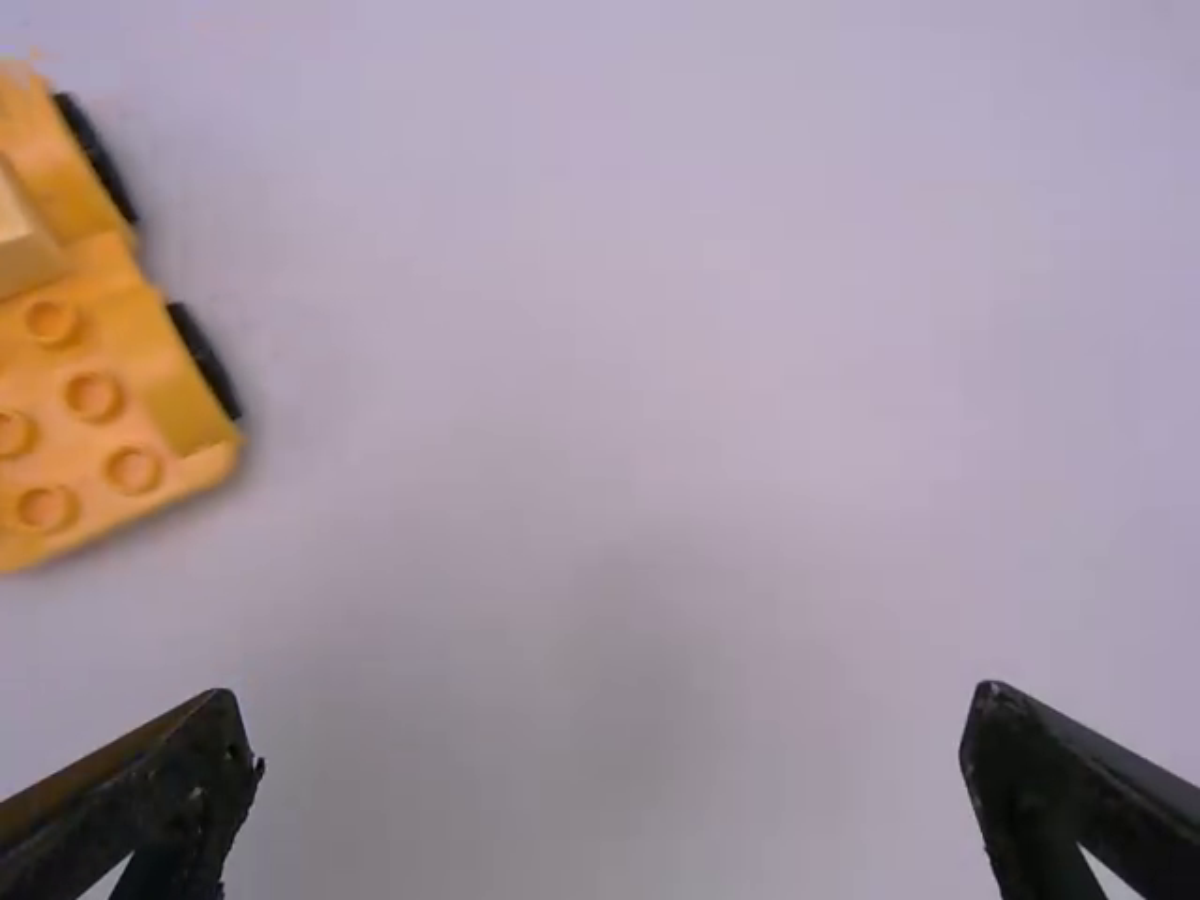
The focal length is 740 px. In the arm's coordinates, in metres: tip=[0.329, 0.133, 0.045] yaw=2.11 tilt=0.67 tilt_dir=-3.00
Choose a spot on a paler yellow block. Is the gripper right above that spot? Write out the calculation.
Paler yellow block: at (15, 246)
Spot straight below the gripper: (505, 661)
Gap right in the picture ~ -0.091 m
Gap up in the picture ~ 0.076 m
Picture right, in the arm's axes = (cos(yaw), sin(yaw)) = (cos(2.11), sin(2.11)) = (-0.513, 0.858)
Picture up, in the arm's axes = (-sin(yaw), cos(yaw)) = (-0.858, -0.513)
Move = gap right * picture right + gap up * picture up = -0.091 * (-0.513, 0.858) + 0.076 * (-0.858, -0.513) = (-0.019, -0.117) m
New position = tip + move = (0.329, 0.133) + (-0.019, -0.117) = (0.310, 0.016) m
Distance to move = sqrt((-0.019)**2 + (-0.117)**2) = 0.119 m
Lined up (within 0.02 m)? 0.119 >= 0.02, so no
